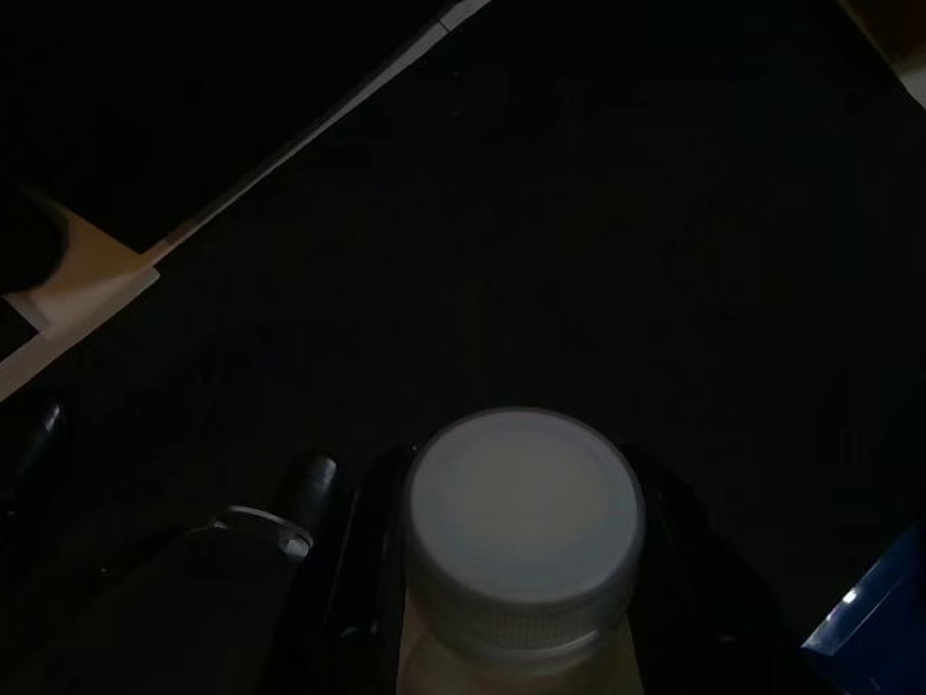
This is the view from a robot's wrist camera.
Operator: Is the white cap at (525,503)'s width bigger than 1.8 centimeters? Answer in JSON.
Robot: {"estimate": true}
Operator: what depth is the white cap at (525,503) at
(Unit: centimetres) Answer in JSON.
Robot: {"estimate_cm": 8.1}
